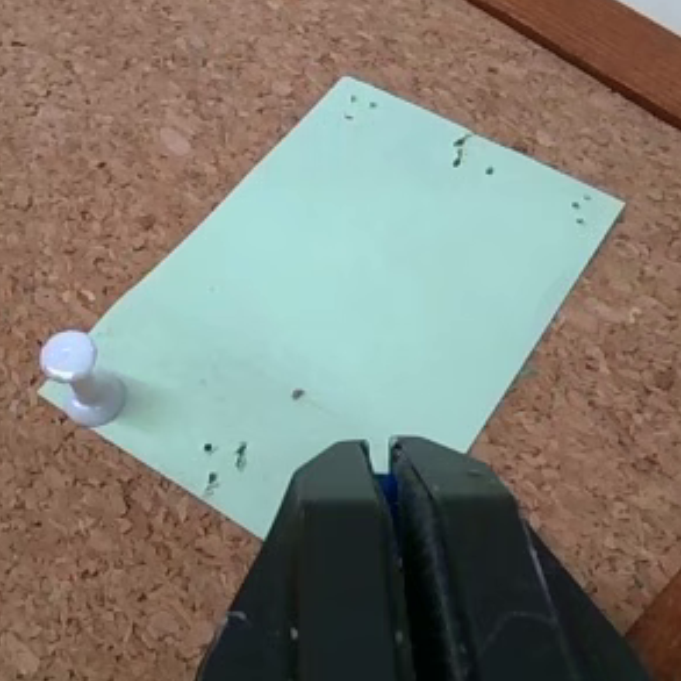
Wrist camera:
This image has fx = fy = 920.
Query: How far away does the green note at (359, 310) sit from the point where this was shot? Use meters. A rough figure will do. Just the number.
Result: 0.12
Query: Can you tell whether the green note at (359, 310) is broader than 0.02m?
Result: Yes.
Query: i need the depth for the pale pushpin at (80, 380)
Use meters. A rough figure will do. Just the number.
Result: 0.11
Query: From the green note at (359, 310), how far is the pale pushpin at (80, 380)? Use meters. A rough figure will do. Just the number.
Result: 0.04
